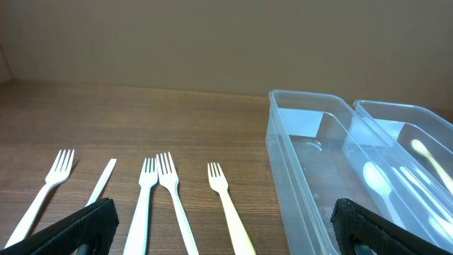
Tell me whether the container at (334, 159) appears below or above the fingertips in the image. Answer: Above.
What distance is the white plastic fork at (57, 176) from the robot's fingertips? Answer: 33.3 centimeters.
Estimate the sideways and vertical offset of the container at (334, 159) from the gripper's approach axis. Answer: 19.5 centimeters right, 16.1 centimeters down.
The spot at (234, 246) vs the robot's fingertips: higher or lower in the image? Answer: Lower.
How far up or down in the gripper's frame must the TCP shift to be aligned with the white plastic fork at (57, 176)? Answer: 13.2 centimeters down.
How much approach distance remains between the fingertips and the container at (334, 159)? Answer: 27.9 centimeters.
